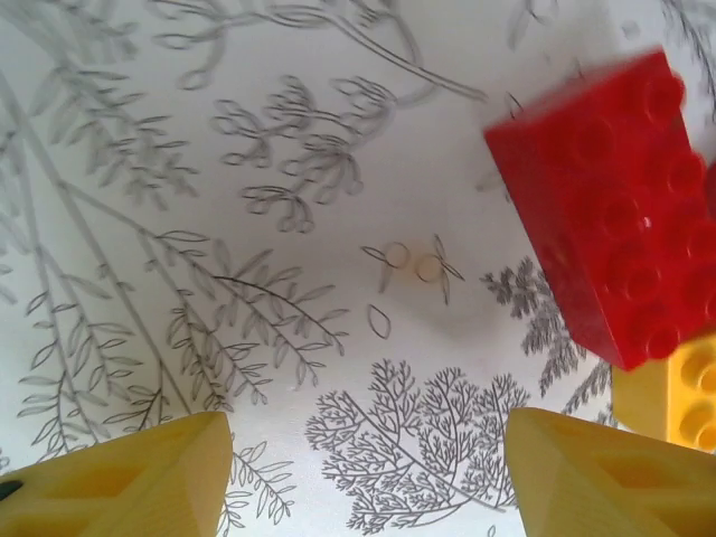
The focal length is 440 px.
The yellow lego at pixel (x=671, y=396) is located 7.5cm from the end effector's fingertips.
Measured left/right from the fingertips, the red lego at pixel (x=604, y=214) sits 4.7cm right.
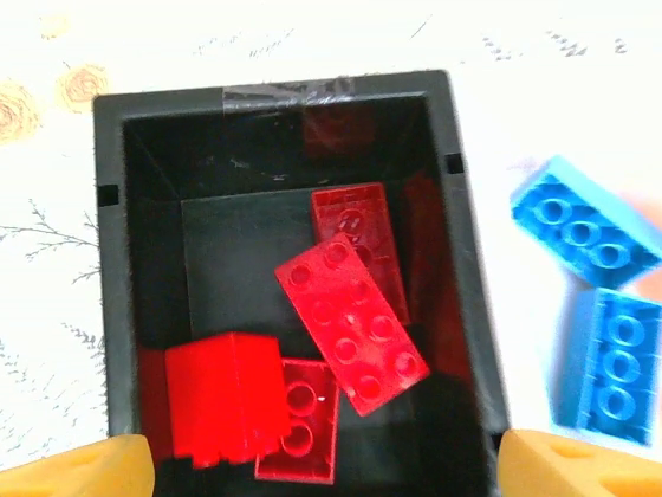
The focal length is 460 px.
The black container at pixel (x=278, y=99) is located 11.1cm from the end effector's fingertips.
